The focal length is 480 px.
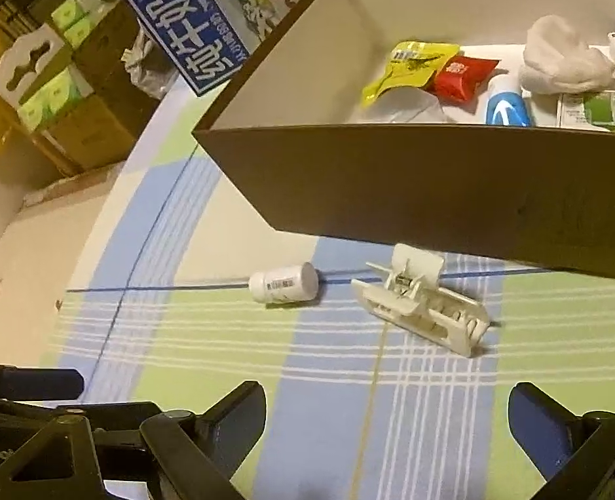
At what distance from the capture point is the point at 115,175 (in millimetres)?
1297

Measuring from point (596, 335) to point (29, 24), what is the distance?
77.63 inches

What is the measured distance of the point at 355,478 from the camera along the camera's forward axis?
26.4cm

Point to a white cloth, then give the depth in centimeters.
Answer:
[565, 61], 29.3 centimeters

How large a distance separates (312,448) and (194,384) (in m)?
0.12

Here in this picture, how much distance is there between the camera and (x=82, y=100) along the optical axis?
1.15m

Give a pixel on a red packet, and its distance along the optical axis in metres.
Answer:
(464,76), 0.384 metres

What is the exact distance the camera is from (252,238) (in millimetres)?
428

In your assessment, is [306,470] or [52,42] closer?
[306,470]

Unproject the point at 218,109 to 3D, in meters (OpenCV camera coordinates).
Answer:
(-0.069, -0.105, 0.354)

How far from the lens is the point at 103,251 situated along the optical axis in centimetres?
54.7

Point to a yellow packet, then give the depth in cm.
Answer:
(411, 72), 41.3 cm

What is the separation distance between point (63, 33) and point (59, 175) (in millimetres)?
477

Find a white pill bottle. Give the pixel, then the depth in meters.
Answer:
(283, 284), 0.352 meters

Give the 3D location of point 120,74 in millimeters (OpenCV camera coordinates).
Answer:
(-520, -473, 1209)

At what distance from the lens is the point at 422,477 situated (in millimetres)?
246

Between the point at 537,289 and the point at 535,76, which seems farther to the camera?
the point at 535,76

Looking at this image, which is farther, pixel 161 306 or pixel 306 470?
pixel 161 306

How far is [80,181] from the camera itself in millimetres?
1416

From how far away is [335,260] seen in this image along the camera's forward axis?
36.9cm

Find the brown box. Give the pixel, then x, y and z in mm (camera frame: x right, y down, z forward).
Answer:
(487, 193), at (95, -31, 247)

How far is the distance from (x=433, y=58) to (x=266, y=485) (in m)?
0.40
